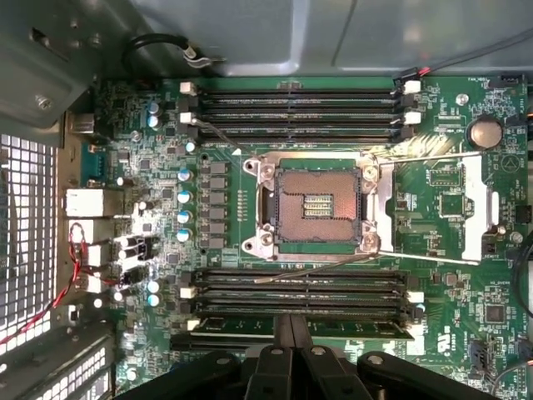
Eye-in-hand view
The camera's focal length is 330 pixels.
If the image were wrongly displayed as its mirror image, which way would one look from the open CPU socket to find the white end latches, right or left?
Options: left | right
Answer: right
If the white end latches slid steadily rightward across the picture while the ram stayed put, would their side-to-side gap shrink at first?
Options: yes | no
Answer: yes
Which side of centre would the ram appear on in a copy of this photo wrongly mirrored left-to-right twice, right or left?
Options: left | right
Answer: right
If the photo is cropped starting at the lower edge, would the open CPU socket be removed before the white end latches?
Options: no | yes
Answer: no
